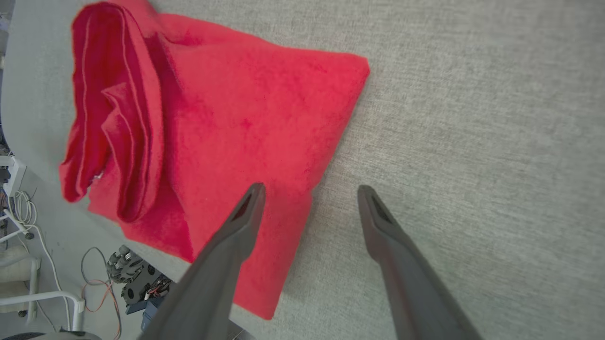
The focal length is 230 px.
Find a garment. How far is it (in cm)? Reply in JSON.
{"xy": [215, 109], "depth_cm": 14.7}
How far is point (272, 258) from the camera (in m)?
0.14
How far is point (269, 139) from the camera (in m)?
0.13
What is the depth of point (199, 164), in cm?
15.7
